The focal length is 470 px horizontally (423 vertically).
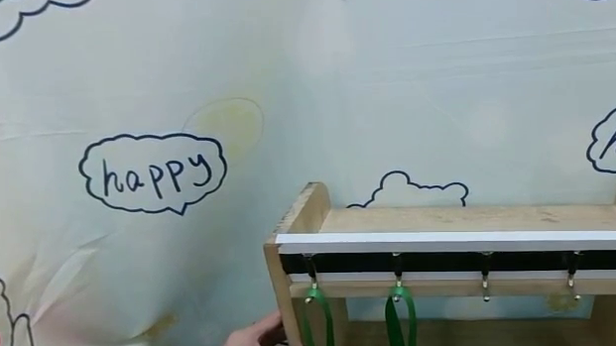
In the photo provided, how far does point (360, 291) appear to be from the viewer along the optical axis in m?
0.446

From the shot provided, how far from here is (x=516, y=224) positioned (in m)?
0.516

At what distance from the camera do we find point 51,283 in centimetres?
65.2

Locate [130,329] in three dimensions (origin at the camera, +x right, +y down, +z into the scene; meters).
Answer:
(-0.251, 0.254, 0.734)

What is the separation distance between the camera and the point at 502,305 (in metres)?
0.650

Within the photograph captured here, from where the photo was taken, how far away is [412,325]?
0.411 metres

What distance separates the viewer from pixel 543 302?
25.12 inches

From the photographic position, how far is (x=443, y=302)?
686 millimetres

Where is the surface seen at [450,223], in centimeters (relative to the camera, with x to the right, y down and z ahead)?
(16.7, 6.4, 53.9)

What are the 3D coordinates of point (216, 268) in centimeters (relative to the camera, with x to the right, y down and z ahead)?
(-13.7, 16.5, 75.9)

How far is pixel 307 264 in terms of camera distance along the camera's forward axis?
427mm

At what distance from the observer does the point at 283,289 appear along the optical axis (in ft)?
1.471
